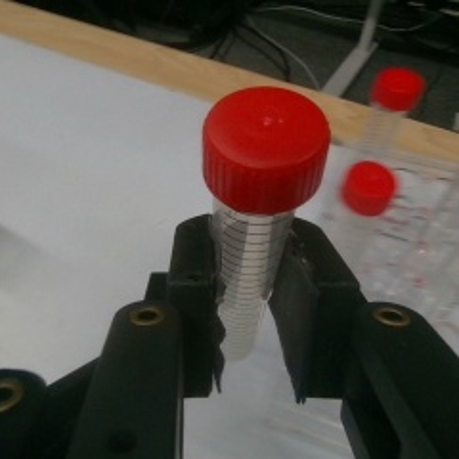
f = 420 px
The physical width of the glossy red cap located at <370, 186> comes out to 2cm.
